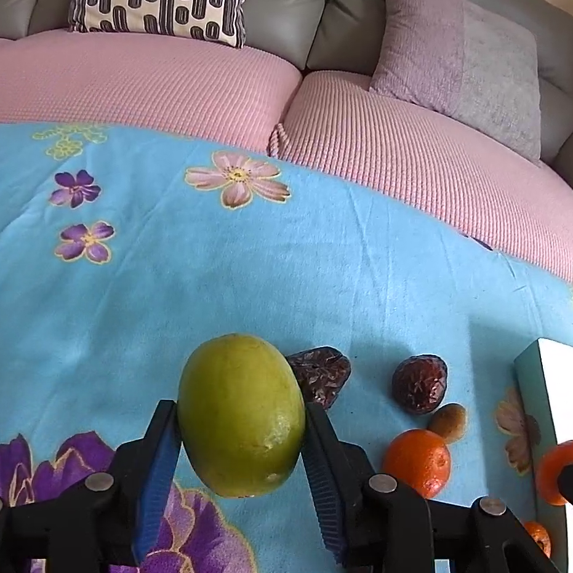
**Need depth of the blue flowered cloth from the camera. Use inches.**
roughly 7.6 in

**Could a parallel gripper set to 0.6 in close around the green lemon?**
nope

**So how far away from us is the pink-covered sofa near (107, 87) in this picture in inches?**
roughly 16.0 in

